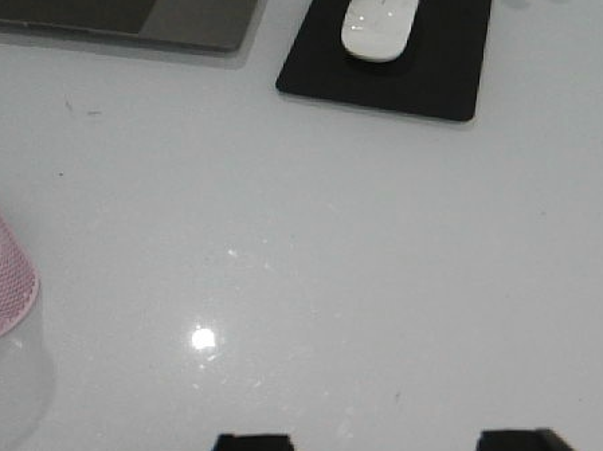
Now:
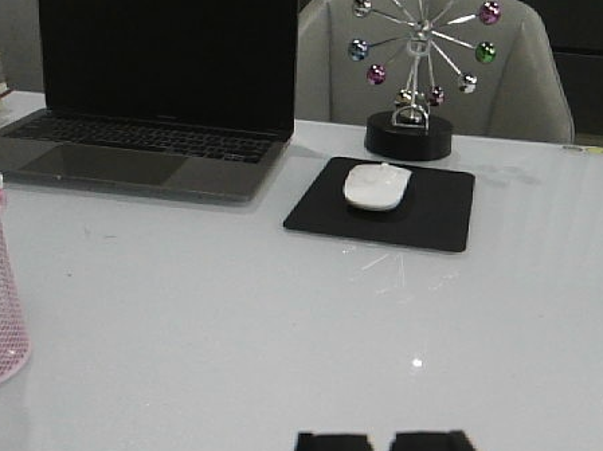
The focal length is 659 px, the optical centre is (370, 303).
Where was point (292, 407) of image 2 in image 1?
[294, 341]
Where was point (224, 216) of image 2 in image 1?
[213, 75]
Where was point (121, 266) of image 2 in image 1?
[111, 157]
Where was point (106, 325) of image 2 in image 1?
[107, 243]
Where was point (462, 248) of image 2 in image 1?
[471, 115]
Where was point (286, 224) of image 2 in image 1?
[279, 85]
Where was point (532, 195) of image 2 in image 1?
[556, 20]
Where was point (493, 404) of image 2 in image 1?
[485, 331]
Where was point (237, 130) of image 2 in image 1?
out of view
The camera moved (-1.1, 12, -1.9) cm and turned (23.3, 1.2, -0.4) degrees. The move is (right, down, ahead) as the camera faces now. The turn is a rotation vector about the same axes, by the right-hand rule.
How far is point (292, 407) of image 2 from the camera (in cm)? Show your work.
Match in image 1: (294, 341)
Lens distortion: small
Corrected for the turn = (294, 341) rotated by (-23.3, -1.2, 0.4) degrees = (269, 633)
Parallax in y = 633 - 407 = 226 px
Pixels from centre = 633 - 303 = 330 px
Depth = (focal length · move down - pixels from centre · move ahead) / parallax = (659 · 12 - 330 · (-1.9)) / 226 = (7908 - (-627)) / 226 = 8535 / 226 = 37.8 cm
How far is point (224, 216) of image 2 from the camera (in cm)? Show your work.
Match in image 1: (213, 75)
Lens distortion: small
Corrected for the turn = (213, 75) rotated by (-23.3, -1.2, 0.4) degrees = (208, 350)
Parallax in y = 350 - 216 = 134 px
Pixels from centre = 350 - 303 = 47 px
Depth = (focal length · move down - pixels from centre · move ahead) / parallax = (659 · 12 - 47 · (-1.9)) / 134 = (7908 - (-89.3)) / 134 = 7997.3 / 134 = 59.7 cm
